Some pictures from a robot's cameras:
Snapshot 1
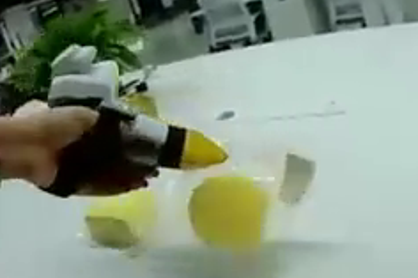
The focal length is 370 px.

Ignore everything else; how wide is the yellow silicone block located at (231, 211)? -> 76 millimetres.
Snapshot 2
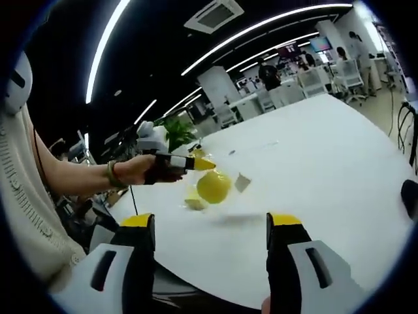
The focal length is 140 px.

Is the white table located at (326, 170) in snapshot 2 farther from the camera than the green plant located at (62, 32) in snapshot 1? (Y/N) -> N.
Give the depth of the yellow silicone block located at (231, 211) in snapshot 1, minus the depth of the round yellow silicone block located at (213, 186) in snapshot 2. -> 47 millimetres.
